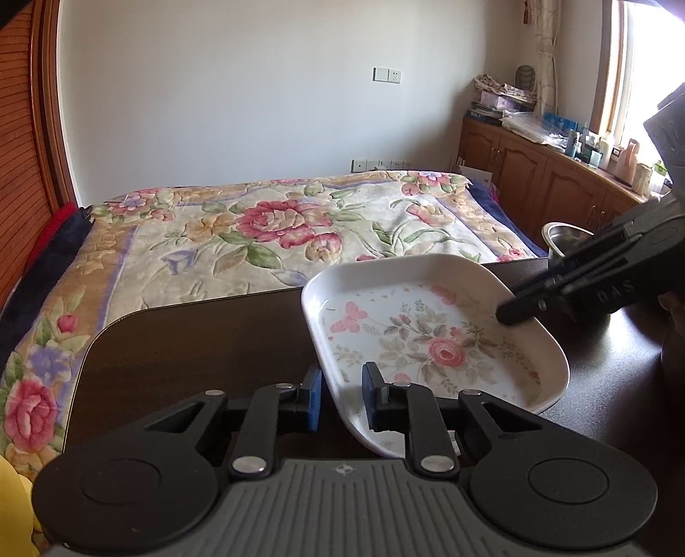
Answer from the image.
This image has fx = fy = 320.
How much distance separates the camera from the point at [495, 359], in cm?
About 18.2 centimeters from the camera.

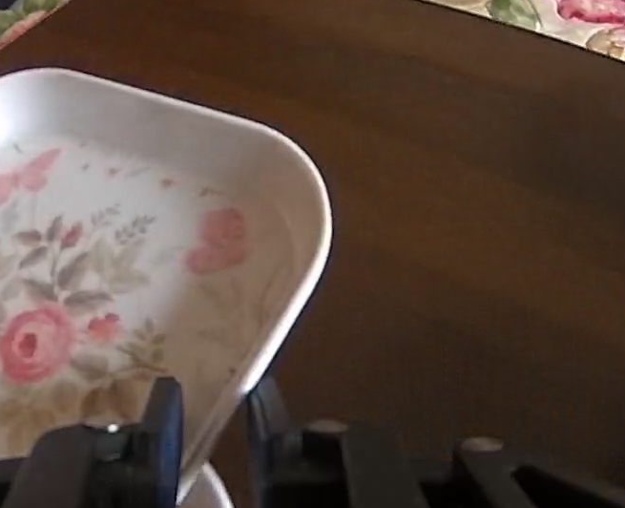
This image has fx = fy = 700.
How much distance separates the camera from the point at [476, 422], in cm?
About 22.5 centimeters from the camera.

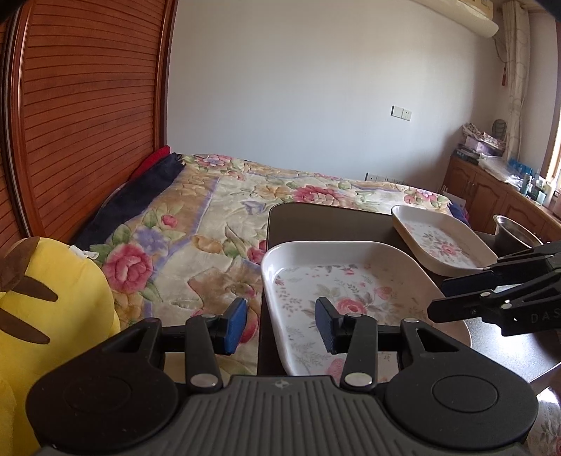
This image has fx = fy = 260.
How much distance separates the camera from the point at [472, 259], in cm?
About 28.8 centimeters from the camera.

